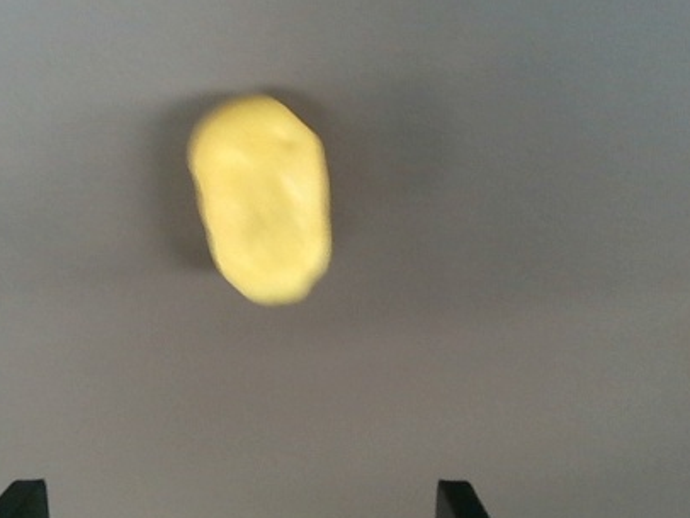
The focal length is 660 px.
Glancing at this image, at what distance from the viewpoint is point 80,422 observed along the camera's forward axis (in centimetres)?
36.6

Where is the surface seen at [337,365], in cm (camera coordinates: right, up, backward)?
(-0.5, -6.2, -38.4)

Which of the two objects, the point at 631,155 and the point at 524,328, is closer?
the point at 631,155

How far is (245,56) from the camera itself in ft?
0.949

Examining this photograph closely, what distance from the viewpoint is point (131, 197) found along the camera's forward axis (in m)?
0.309

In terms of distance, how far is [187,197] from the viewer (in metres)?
0.315

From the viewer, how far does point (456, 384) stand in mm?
410

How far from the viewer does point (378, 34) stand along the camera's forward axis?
0.973 feet

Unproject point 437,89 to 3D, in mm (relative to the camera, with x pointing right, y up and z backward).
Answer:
(43, 79, -315)

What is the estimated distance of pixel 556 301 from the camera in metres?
0.393

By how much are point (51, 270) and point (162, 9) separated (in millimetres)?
139

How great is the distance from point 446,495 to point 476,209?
227 millimetres

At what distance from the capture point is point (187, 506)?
0.416m

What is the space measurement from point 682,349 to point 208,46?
345 millimetres

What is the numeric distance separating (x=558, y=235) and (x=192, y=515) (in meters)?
0.286

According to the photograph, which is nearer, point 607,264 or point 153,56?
point 153,56

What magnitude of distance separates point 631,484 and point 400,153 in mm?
327

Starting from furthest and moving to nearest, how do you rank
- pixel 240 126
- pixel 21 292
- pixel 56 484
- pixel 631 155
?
pixel 56 484 > pixel 631 155 > pixel 21 292 > pixel 240 126

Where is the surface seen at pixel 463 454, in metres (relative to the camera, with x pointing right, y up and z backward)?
(0.078, -0.130, -0.442)

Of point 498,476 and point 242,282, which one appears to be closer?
point 242,282

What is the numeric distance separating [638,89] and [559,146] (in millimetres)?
45

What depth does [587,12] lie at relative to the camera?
31.2cm

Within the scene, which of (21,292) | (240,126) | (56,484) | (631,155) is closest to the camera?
(240,126)
